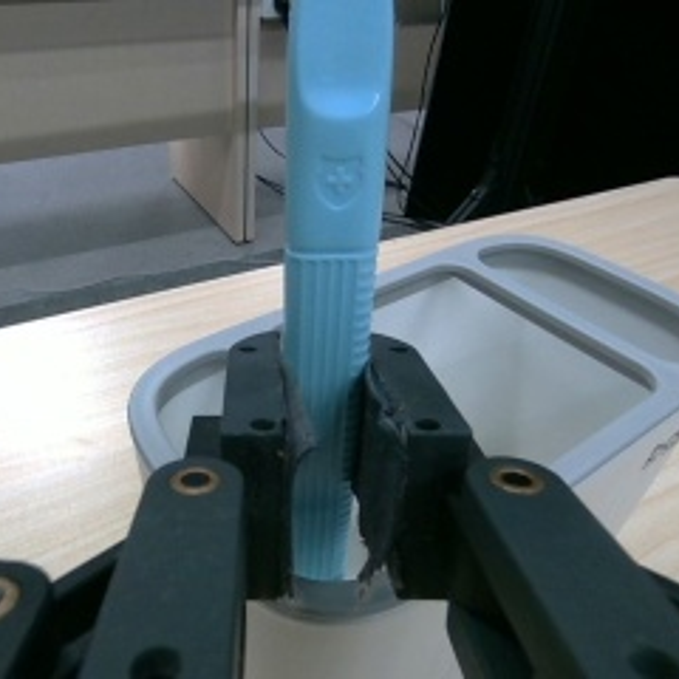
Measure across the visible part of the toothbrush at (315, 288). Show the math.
Physical span ≈ 1.2 cm
Edges: (285, 287), (370, 290)
Span in pixels = √((370 - 285)² + (290 - 287)²) = 85 px
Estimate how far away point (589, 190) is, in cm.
127.8
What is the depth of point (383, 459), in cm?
8.3
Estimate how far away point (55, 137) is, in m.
1.369
